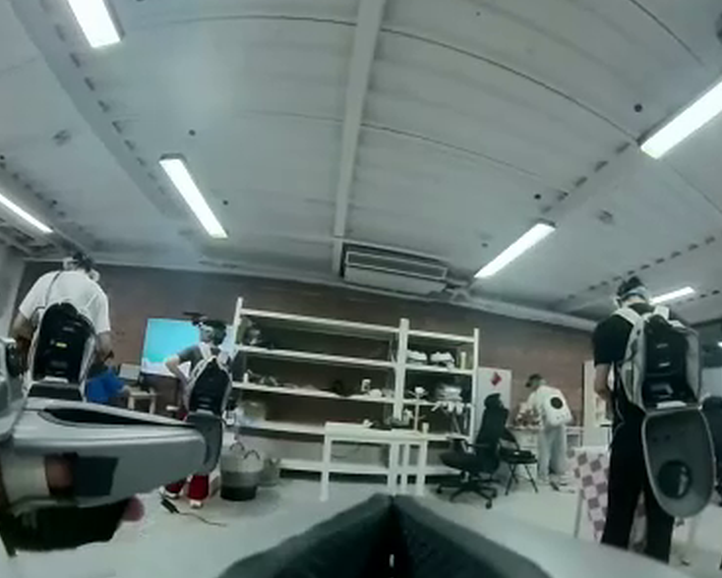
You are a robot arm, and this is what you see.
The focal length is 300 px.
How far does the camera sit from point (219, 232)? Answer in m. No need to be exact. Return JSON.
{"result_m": 3.13}

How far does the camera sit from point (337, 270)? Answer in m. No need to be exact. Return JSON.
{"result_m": 4.17}

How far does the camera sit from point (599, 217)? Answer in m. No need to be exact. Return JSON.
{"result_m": 2.46}

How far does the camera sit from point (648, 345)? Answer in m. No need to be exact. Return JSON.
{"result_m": 0.91}

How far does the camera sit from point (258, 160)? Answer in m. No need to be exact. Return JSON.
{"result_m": 2.58}

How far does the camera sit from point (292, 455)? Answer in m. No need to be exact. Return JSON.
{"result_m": 3.22}

